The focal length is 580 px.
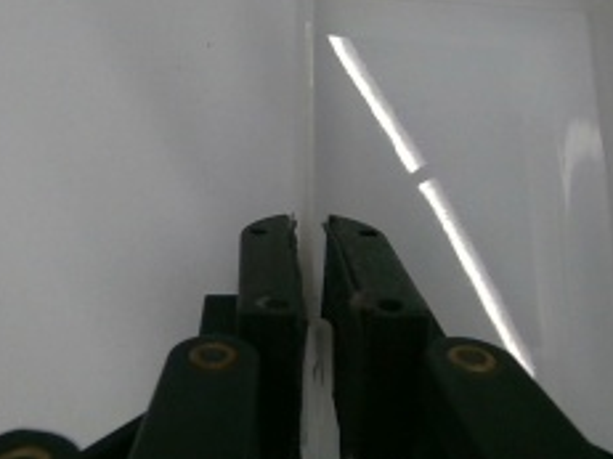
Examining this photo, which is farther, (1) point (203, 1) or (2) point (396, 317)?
(1) point (203, 1)

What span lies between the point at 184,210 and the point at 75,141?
0.03 metres

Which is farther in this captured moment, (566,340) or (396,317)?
(566,340)

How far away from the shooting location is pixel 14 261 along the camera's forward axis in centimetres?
10.7

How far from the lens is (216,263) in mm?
114

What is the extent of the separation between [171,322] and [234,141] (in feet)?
0.13

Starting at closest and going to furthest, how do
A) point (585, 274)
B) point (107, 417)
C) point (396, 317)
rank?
point (396, 317) < point (107, 417) < point (585, 274)

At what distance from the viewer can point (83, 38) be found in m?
0.12

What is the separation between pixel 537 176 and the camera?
0.13 m

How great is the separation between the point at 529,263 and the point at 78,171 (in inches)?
3.73

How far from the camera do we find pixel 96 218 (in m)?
0.11

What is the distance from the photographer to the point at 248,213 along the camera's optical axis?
0.12 m

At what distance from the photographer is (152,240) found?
0.369 feet

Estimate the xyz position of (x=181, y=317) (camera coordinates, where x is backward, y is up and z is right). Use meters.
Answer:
(-0.110, -0.017, -0.024)

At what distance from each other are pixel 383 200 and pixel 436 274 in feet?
0.06

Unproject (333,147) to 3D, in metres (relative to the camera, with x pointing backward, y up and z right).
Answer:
(-0.123, 0.017, 0.005)

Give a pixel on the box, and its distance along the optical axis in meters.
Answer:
(484, 102), 0.131 meters

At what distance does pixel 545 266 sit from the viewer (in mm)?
125
